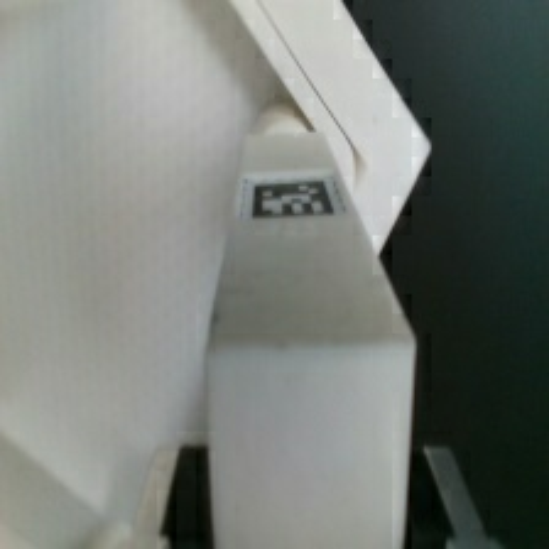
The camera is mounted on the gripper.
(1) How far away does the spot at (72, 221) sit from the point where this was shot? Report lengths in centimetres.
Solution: 18.9 cm.
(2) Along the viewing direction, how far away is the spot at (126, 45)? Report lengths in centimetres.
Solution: 17.4 cm.
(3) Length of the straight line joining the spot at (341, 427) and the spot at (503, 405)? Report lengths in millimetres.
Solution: 219 mm.
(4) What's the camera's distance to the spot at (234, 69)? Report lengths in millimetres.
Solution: 180 mm.
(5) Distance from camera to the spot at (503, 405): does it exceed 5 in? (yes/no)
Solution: Yes.
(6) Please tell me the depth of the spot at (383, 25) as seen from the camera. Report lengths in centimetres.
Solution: 18.3 cm.
